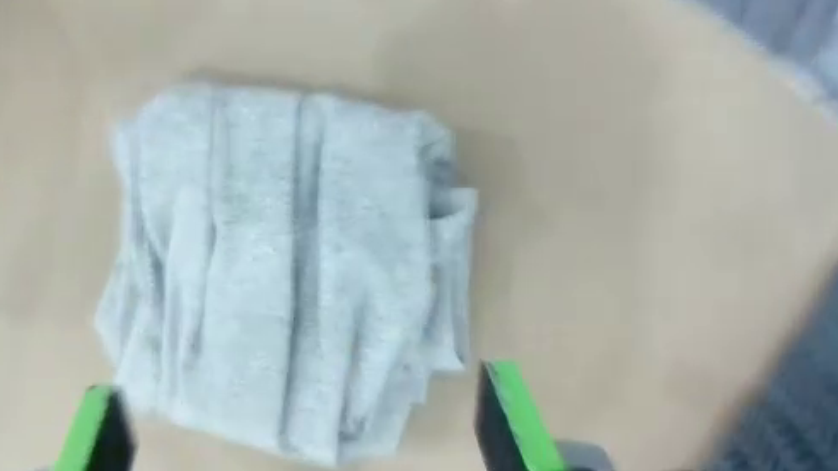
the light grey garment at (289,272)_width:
17.3 centimeters
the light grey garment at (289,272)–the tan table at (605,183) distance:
15.5 centimeters
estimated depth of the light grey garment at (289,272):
26.4 centimeters
